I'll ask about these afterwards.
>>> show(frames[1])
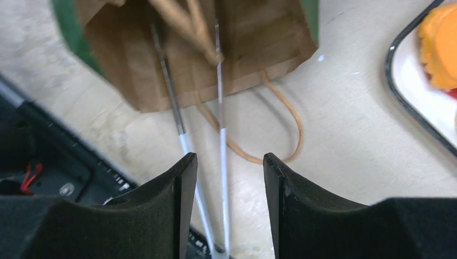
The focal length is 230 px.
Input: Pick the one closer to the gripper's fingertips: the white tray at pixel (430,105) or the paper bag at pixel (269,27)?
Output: paper bag
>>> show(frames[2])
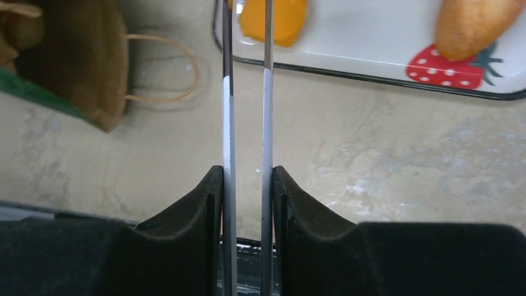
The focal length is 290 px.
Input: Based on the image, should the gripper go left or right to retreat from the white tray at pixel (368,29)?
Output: left
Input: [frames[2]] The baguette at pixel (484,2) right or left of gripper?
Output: right
